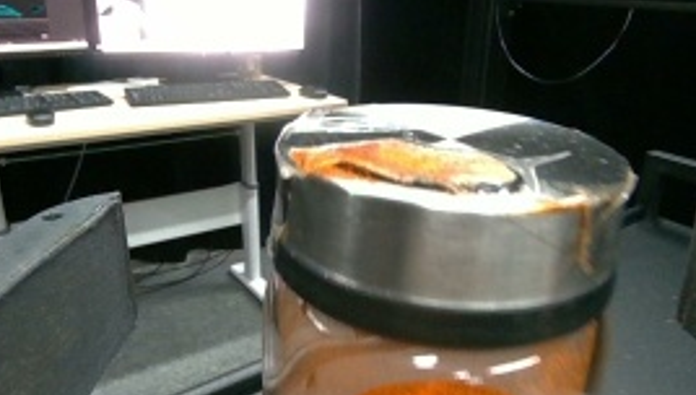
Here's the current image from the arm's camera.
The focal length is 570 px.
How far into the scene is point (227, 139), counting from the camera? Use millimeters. Maybe 1645 mm.
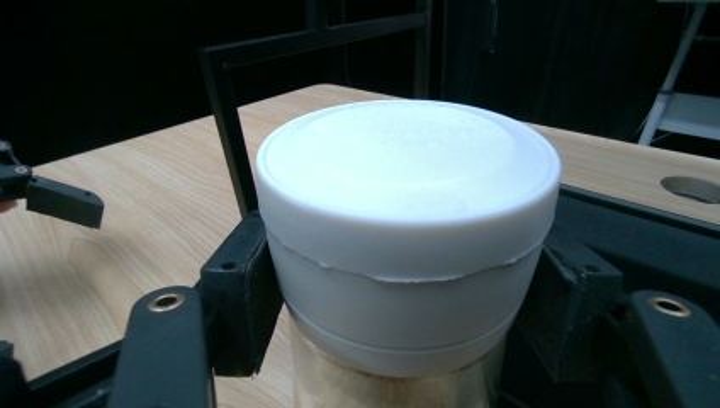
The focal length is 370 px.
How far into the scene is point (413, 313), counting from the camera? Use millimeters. Maybe 65 mm.
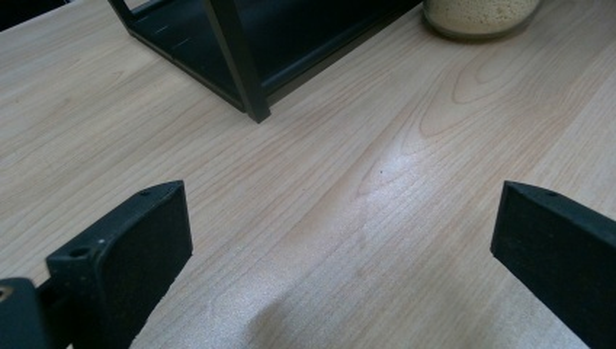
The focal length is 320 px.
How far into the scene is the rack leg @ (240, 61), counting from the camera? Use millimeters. Maybe 155 mm.
